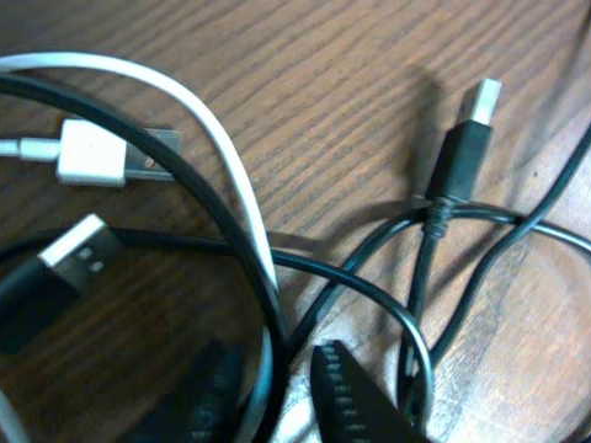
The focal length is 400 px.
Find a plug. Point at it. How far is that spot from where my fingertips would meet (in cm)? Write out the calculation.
Where the fingertips would meet: pixel (272, 363), depth ≈ 9.5 cm
Plug: pixel (36, 293), depth ≈ 7.9 cm
Ahead = object depth - fingertip depth = 7.9 - 9.5 = -1.6 cm
Right of the fingertips ≈ -4.7 cm
Down from the fingertips ≈ -2.0 cm
Straight-line distance = sqrt(ahead^2 + right^2 + down^2) = sqrt((-1.6)^2 + (-4.7)^2 + (-2.0)^2) = 5.4 cm
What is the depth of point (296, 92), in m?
0.11
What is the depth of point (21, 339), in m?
0.08
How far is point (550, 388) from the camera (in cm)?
12.8
